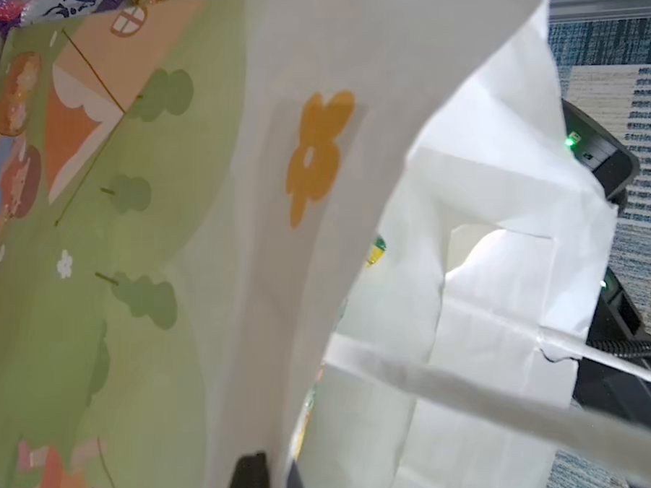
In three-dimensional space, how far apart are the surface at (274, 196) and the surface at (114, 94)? The distance is about 0.083 m.
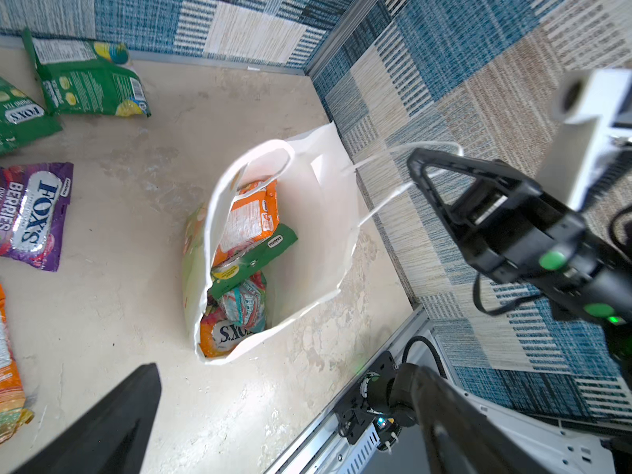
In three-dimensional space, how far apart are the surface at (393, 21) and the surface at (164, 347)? The distance is about 0.801 m.
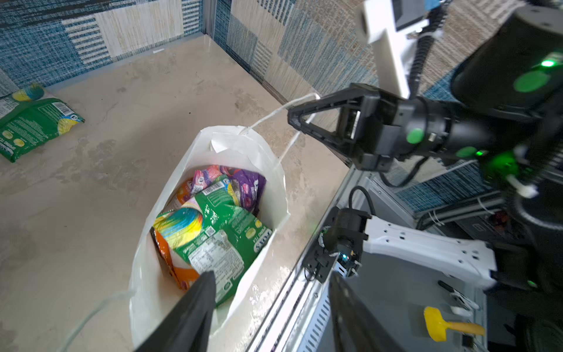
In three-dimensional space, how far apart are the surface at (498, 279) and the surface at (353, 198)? The distance is about 0.348 m.
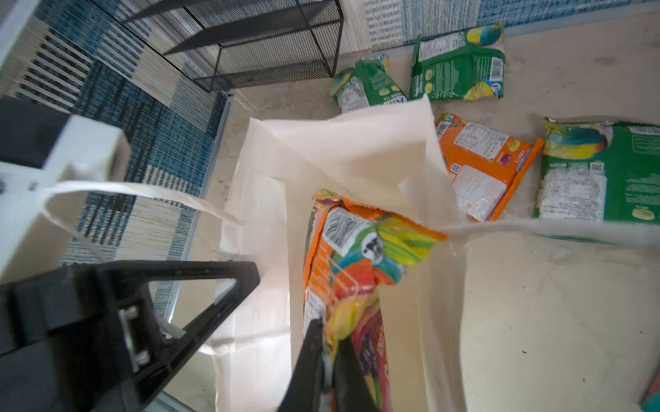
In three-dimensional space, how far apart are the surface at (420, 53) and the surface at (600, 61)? The distance is about 0.255 m.
